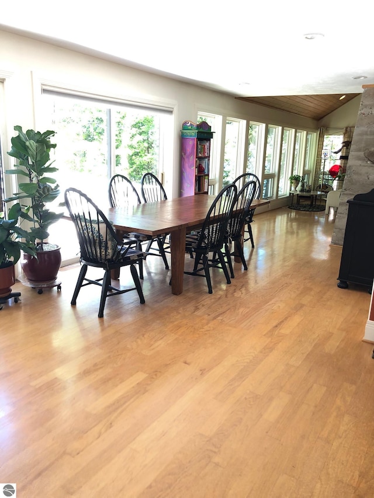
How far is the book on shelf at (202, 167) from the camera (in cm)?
619.5
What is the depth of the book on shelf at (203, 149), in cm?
607.4
